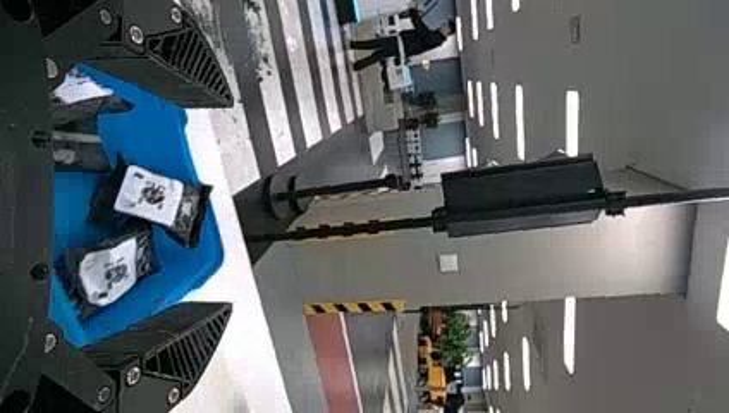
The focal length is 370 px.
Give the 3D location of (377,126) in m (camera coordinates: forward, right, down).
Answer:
(7.332, 0.245, -1.546)

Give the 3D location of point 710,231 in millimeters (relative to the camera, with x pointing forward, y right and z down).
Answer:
(2194, 2058, 157)

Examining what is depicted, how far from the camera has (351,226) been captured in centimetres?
186.4

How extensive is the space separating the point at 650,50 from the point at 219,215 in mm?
3244

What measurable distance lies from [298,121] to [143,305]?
3.012 m

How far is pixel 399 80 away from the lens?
9497mm

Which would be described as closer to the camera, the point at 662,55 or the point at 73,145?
the point at 73,145

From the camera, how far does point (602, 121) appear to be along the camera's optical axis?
11.341ft

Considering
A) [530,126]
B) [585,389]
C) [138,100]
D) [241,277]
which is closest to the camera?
[138,100]

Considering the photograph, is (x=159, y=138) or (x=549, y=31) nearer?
(x=159, y=138)

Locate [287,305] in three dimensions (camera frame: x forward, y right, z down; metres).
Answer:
(2.723, -0.563, 0.736)

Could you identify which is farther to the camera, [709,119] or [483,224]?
[709,119]

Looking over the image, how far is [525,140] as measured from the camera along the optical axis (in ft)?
20.547

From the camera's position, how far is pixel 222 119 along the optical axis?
6.940 feet

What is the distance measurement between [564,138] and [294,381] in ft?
13.038

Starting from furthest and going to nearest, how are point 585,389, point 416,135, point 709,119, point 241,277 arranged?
1. point 416,135
2. point 585,389
3. point 709,119
4. point 241,277

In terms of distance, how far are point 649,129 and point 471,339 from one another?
32.881ft

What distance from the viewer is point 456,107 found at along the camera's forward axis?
12276 mm

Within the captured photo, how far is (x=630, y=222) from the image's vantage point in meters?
2.375

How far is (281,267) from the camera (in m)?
2.666

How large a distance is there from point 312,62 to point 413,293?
8.340 feet

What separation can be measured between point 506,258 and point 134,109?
8.284ft

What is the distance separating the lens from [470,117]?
37.092 ft
